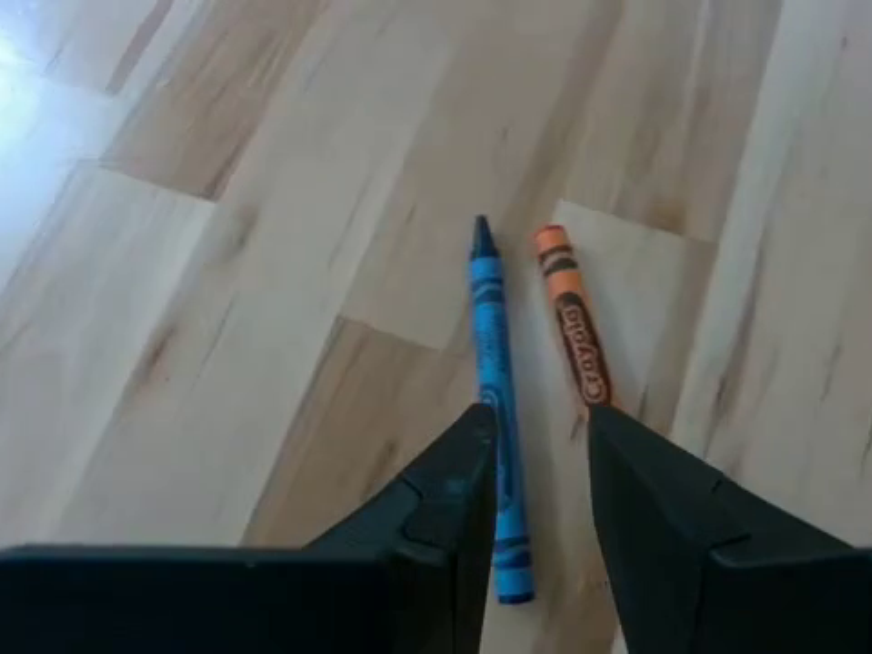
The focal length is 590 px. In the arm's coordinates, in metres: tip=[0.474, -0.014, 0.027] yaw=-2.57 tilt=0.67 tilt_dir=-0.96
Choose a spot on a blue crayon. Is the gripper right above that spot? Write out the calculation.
Blue crayon: at (493, 342)
Where the gripper would land: (541, 455)
Gap right in the picture: about -0.012 m
Gap up in the picture: about 0.026 m
Picture right, in the arm's axes = (cos(yaw), sin(yaw)) = (cos(-2.57), sin(-2.57)) = (-0.841, -0.541)
Picture up, in the arm's axes = (-sin(yaw), cos(yaw)) = (0.541, -0.841)
Move = gap right * picture right + gap up * picture up = -0.012 * (-0.841, -0.541) + 0.026 * (0.541, -0.841) = (0.024, -0.015) m
Target = tip + move = (0.474, -0.014) + (0.024, -0.015) = (0.498, -0.029) m
Length of the move = sqrt(0.024^2 + (-0.015)^2) = 0.028 m
Lined up (within 0.02 m)? 0.028 >= 0.02, so no
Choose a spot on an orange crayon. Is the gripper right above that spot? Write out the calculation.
Orange crayon: at (576, 329)
Where the gripper would land: (541, 455)
Gap right in the picture: about 0.009 m
Gap up in the picture: about 0.029 m
Picture right, in the arm's axes = (cos(yaw), sin(yaw)) = (cos(-2.57), sin(-2.57)) = (-0.841, -0.541)
Picture up, in the arm's axes = (-sin(yaw), cos(yaw)) = (0.541, -0.841)
Move = gap right * picture right + gap up * picture up = 0.009 * (-0.841, -0.541) + 0.029 * (0.541, -0.841) = (0.008, -0.029) m
Target = tip + move = (0.474, -0.014) + (0.008, -0.029) = (0.482, -0.043) m
Length of the move = sqrt(0.008^2 + (-0.029)^2) = 0.030 m
Lined up (within 0.02 m)? 0.030 >= 0.02, so no
